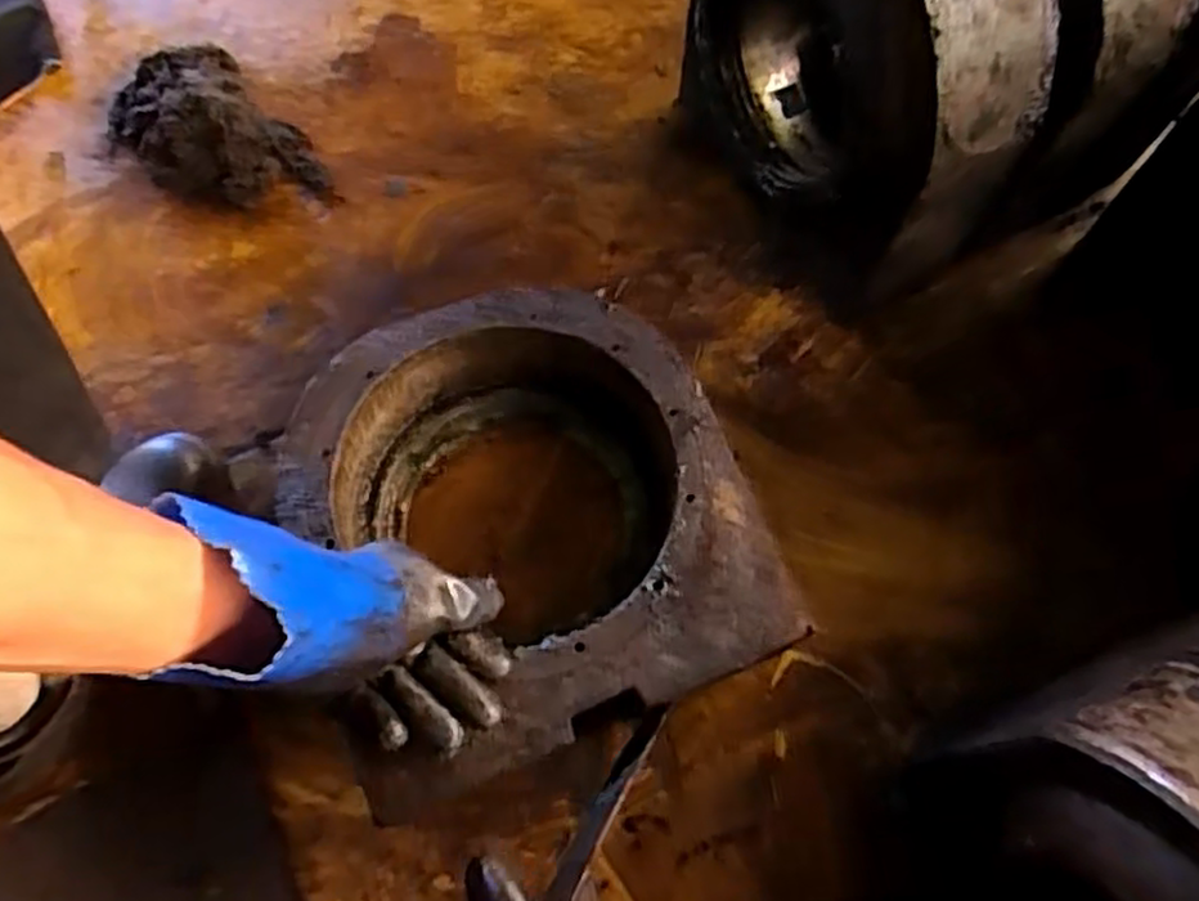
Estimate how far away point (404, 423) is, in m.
0.562
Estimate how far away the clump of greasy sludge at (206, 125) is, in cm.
78.4
